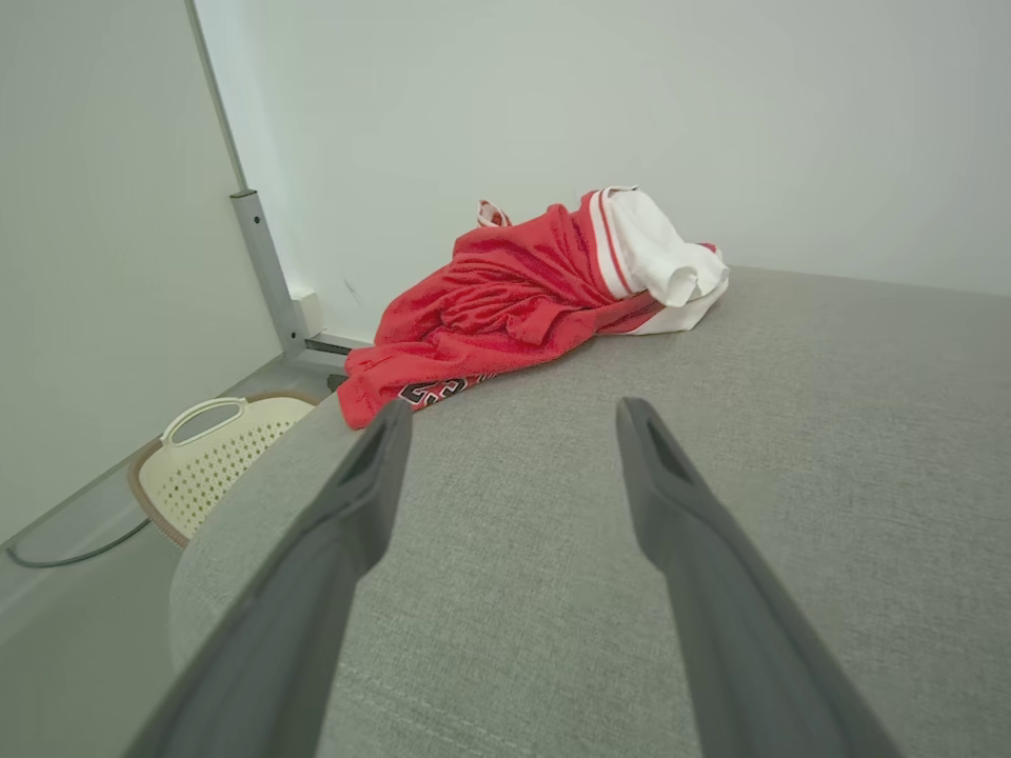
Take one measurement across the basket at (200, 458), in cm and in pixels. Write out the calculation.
True span ≈ 21.2 cm
Endpoints: (147, 516), (259, 395)
Span in pixels = √((259 - 147)² + (516 - 395)²) = 165 px
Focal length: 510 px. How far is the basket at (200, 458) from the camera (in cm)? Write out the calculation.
Depth = focal length · true span / span in pixels = 510 · 21.2 / 165 = 65.5 cm
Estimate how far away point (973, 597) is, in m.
0.200
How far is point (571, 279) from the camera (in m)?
0.354
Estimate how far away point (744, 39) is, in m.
0.556
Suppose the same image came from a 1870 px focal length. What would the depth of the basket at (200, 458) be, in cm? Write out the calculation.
Depth = focal length · true span / span in pixels = 1870 · 21.2 / 165 = 240.3 cm
